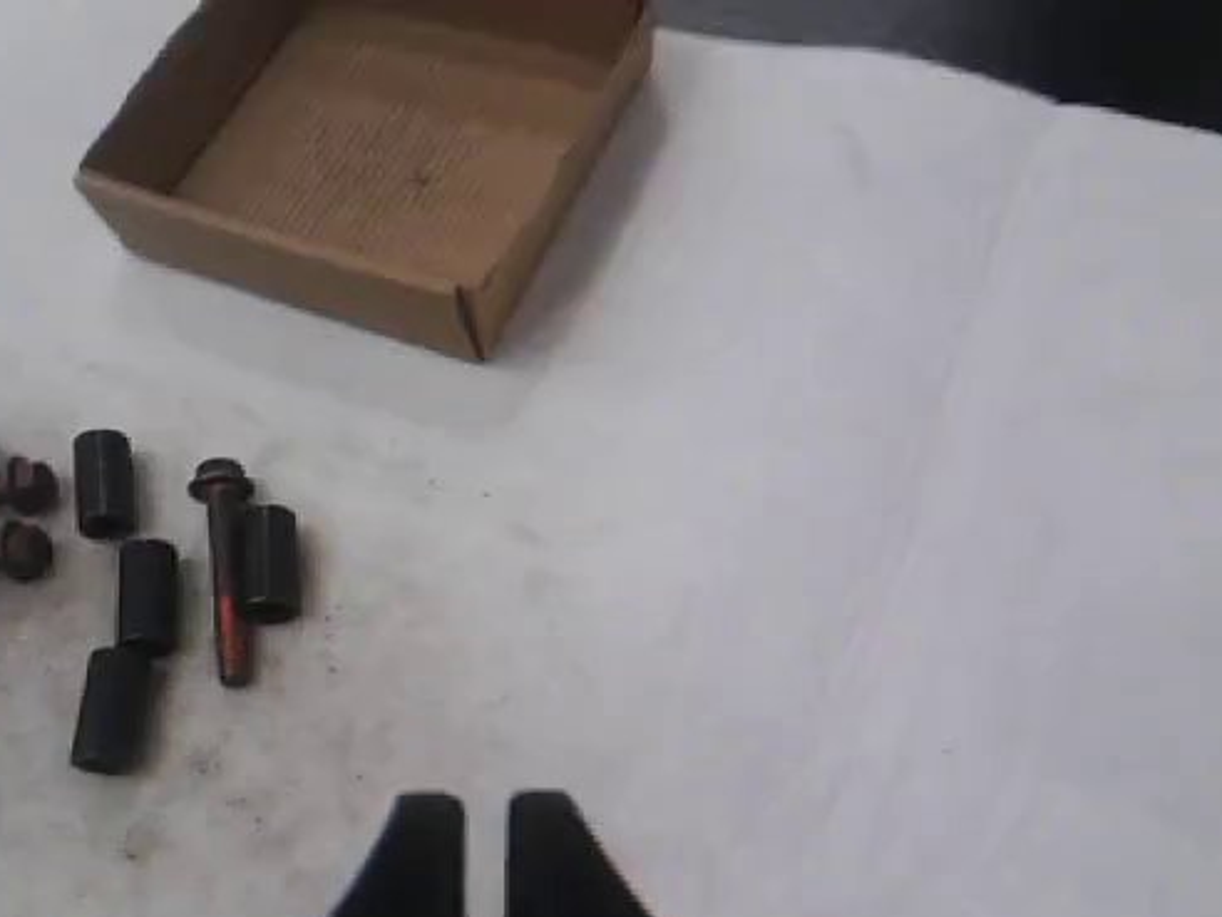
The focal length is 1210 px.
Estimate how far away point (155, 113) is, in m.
0.45
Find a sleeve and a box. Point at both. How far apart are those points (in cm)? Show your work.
Sleeve: pixel (274, 560), depth: about 36.5 cm
Box: pixel (284, 259), depth: about 40.1 cm
Difference in the image plane: about 9.9 cm
Depth difference = 40.1 - 36.5 = 3.6 cm
Total distance = sqrt(difference in the image plane^2 + depth difference^2) = sqrt(9.9^2 + 3.6^2) = 10.5 cm
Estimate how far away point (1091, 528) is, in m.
0.34
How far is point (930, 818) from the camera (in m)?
0.31
